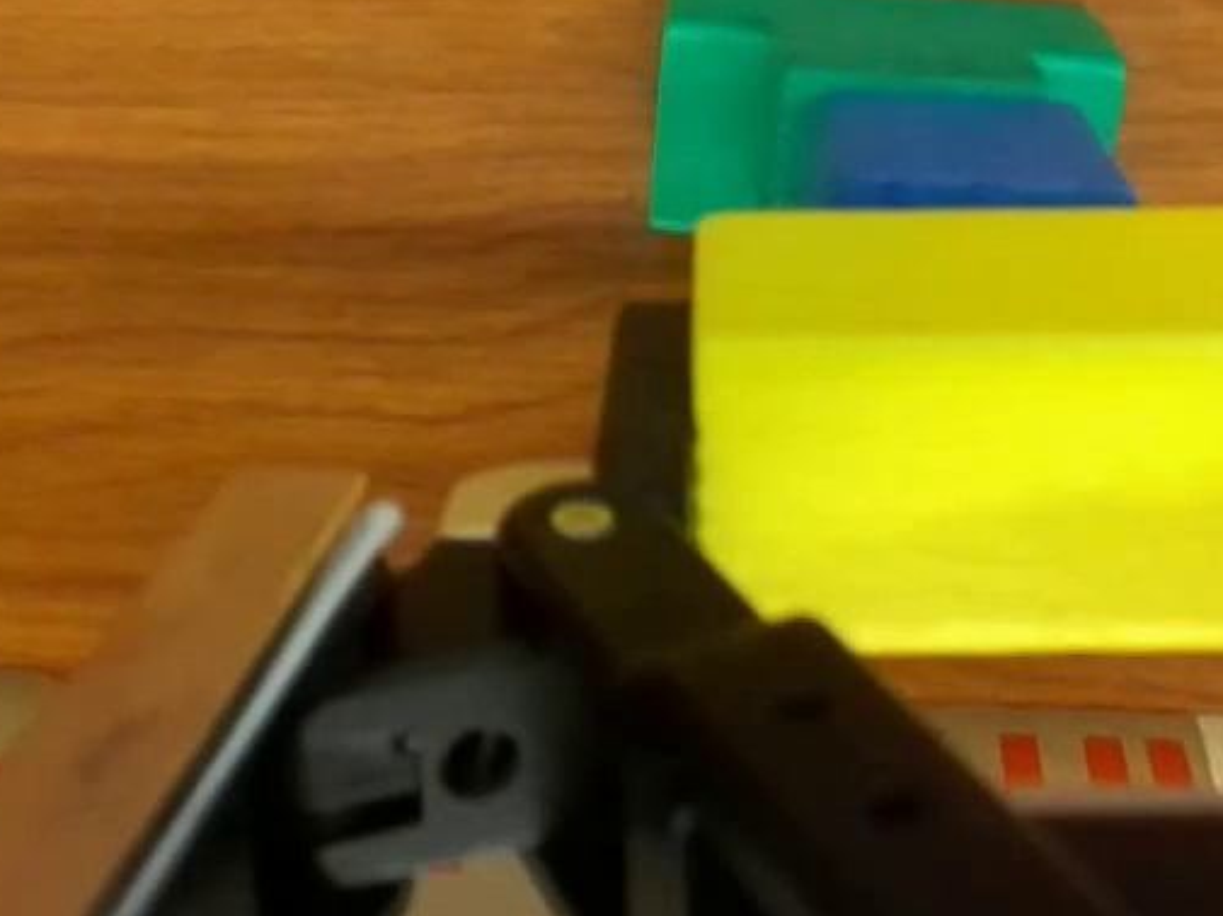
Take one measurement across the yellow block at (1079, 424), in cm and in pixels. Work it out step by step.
Actual span ≈ 3.7 cm
Endpoints: (1077, 209), (1082, 648)
Span in pixels = √((1082 − 1077)² + (648 − 209)²) = 439 px
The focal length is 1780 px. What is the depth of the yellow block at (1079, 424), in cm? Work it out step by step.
Depth = focal length × actual span / span in pixels = 1780 × 3.7 / 439 = 15.0 cm
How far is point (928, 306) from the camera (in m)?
0.144
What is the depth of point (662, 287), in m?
0.264
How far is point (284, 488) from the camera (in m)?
0.120
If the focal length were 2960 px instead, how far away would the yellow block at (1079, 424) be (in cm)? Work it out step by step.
Depth = focal length × actual span / span in pixels = 2960 × 3.7 / 439 = 24.9 cm
